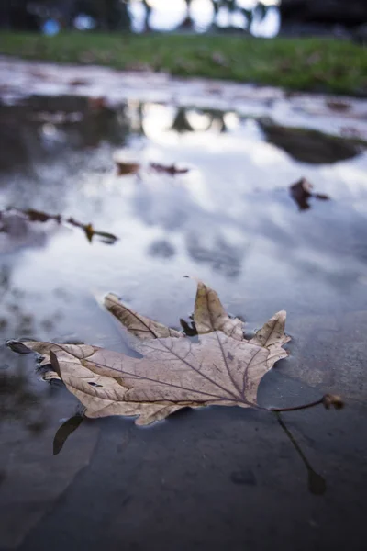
The distance from the camera to the maple leaf stem at 298,407 is 40.5 cm.
By my estimate, the dry maple leaf at 169,364 is 42.2 cm from the camera.
